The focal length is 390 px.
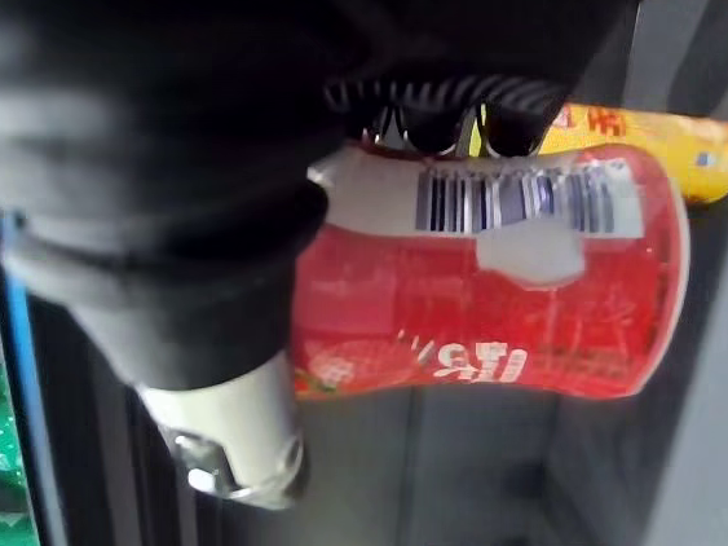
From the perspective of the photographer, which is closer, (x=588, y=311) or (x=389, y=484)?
(x=588, y=311)

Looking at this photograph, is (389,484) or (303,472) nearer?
(303,472)

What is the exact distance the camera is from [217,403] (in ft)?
0.22

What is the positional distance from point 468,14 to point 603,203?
0.05m

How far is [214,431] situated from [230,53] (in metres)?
0.06

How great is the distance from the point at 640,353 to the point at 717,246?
25.7cm

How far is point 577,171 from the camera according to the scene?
8.5cm

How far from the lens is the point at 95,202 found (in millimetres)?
46

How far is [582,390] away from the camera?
0.09 meters

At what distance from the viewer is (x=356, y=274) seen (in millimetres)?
79

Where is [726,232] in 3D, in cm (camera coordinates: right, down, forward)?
(23.7, -2.6, 25.4)

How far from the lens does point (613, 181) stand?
8.2 centimetres

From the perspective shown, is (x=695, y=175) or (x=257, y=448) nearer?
(x=257, y=448)

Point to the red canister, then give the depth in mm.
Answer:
(506, 295), 79 mm

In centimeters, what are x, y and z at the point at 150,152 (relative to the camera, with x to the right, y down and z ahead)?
(-2.3, -1.3, 4.4)

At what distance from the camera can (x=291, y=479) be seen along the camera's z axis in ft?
0.27

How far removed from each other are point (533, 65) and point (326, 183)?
0.143 feet

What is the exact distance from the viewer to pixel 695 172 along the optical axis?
24.4cm
